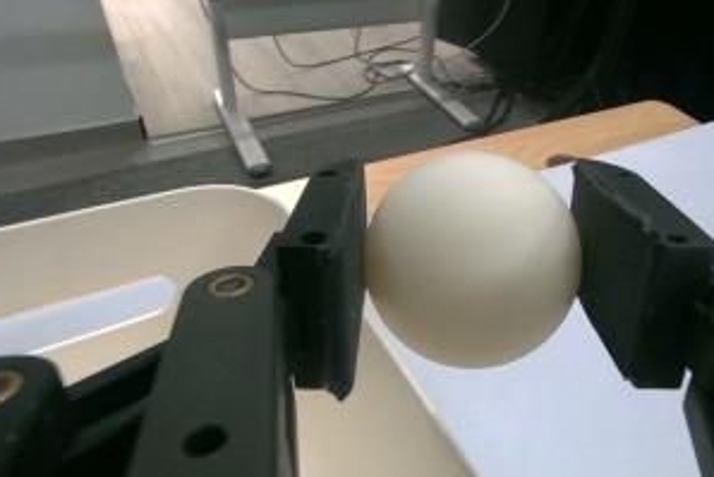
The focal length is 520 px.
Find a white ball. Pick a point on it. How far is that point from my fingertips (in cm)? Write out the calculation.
Where the fingertips would meet: at (458, 224), depth ≈ 10.8 cm
White ball: at (473, 240), depth ≈ 10.2 cm
Ahead = object depth - fingertip depth = 10.2 - 10.8 = -0.6 cm
Right of the fingertips ≈ 0.3 cm
Down from the fingertips ≈ 0.3 cm
Total distance = √(ahead² + right² + down²) = √((-0.6)² + 0.3² + 0.3²) = 0.7 cm
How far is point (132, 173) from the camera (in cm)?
154.9
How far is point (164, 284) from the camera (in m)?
0.352
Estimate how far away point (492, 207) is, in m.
0.105
